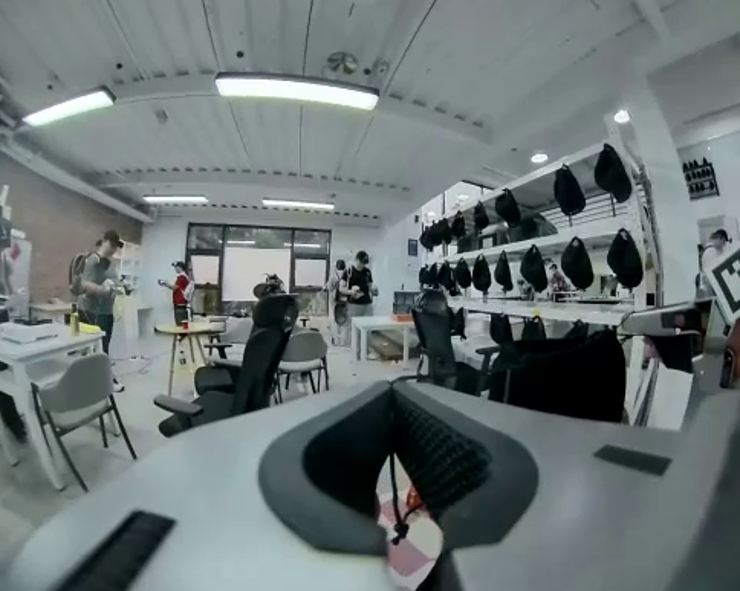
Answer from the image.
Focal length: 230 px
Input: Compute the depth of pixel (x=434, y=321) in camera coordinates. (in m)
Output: 1.56m from the camera.
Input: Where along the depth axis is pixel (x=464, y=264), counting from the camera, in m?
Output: Around 1.79m.
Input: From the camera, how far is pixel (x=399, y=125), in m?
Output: Somewhere near 2.09m.
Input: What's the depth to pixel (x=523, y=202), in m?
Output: Close to 1.53m.
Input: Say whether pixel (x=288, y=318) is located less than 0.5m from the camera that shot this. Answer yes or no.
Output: No
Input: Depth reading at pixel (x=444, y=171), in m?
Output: Close to 2.94m.
